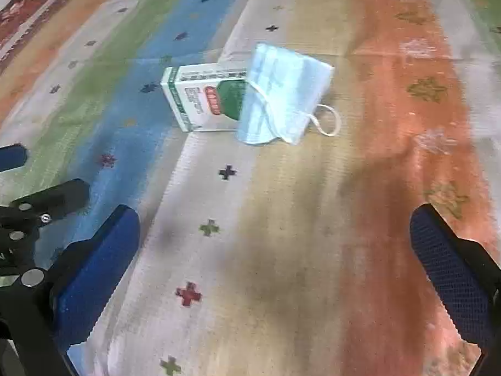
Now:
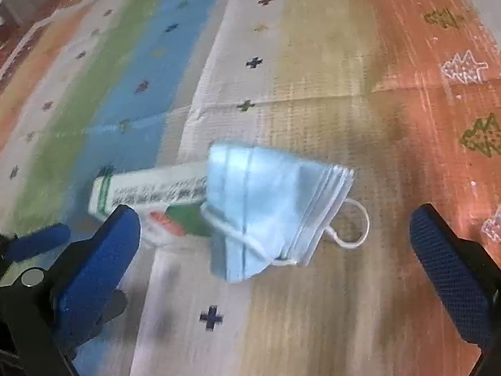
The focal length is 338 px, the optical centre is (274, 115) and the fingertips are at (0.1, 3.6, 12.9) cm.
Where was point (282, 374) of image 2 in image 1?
[274, 207]
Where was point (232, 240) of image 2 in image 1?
[257, 106]
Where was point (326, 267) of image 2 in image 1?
[309, 147]
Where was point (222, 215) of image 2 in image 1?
[256, 85]
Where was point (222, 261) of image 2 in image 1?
[245, 124]
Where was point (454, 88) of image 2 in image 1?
[408, 59]
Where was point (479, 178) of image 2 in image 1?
[417, 111]
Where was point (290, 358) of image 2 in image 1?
[280, 197]
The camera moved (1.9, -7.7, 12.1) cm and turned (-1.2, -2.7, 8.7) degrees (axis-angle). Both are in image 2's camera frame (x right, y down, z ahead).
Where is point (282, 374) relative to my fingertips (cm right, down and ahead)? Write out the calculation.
Match in image 1: (274, 207)
Lens distortion: too large to triangulate
Depth by eye ~ 14.9 cm
Right of the camera ~ 0.5 cm
Down from the camera ~ 14.6 cm
From the fingertips = (right, down, depth) - fingertips = (0.5, 14.6, 14.9) - (0.1, 3.6, 12.9) = (0.4, 11.0, 2.0) cm
Between the fingers? no
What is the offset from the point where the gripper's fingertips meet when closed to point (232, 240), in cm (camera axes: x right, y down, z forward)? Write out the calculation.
Match in image 1: (257, 106)
Lens distortion: small
With the camera's turn undone = (257, 106) rotated by (1.2, 2.7, -8.7) degrees = (271, 100)
Shift in y = 100 - 240 = -140 px
Pixels from centre = 100 - 115 = -15 px
Depth = (focal length * move down - pixels from centre * move ahead) / shift = (338 * (-7.7) - (-15) * 12.1) / (-140) = (-2602.6 - (-181.5)) / (-140) = -2421.1 / (-140) = 17.3 cm
Right of the camera ~ -2.3 cm
Down from the camera ~ 6.8 cm
From the fingertips = (right, down, depth) - fingertips = (-2.3, 6.8, 17.3) - (0.1, 3.6, 12.9) = (-2.4, 3.2, 4.4) cm
Between the fingers? no
